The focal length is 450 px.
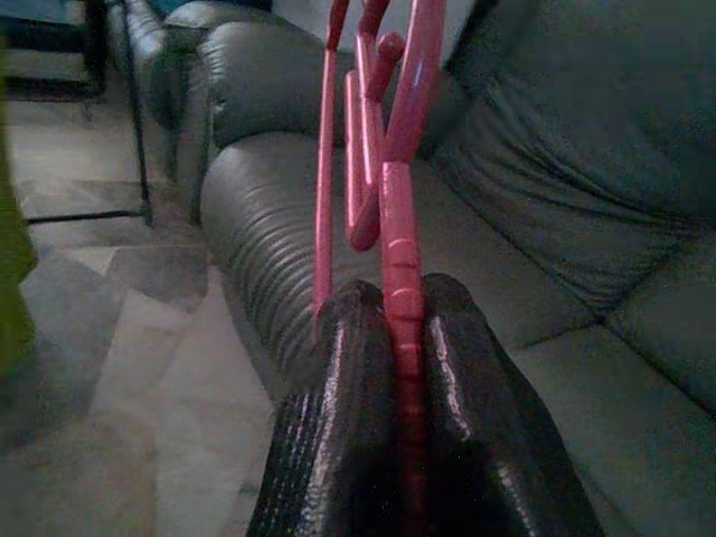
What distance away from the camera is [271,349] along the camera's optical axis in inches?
24.62

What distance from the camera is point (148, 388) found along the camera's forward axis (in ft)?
2.809

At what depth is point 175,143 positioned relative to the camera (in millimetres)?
1140

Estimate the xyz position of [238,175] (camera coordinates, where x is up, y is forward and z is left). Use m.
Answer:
(0.147, 0.723, 0.191)

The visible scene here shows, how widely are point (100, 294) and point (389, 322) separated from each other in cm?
106.8

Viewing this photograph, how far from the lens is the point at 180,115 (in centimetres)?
104.4

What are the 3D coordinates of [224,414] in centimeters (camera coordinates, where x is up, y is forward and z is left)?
(-27.4, 84.6, 25.0)

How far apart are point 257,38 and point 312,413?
871 mm

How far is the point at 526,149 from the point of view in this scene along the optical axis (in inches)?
33.33

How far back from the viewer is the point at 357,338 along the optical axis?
2.65 inches

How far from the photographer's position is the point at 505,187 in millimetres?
865

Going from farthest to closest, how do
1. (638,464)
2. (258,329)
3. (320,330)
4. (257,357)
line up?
(257,357)
(258,329)
(638,464)
(320,330)

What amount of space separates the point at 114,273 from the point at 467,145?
83.2cm

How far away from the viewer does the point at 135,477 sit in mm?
749

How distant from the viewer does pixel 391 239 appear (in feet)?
0.277

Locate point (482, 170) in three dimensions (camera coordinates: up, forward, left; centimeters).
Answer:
(19.1, 89.4, -24.6)

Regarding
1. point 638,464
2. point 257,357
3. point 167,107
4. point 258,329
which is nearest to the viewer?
point 638,464

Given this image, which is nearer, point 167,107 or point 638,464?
point 638,464

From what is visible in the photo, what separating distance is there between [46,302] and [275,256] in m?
0.633

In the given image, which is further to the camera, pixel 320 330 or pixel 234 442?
pixel 234 442

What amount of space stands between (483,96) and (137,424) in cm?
92.2

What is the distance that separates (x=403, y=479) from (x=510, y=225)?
846mm
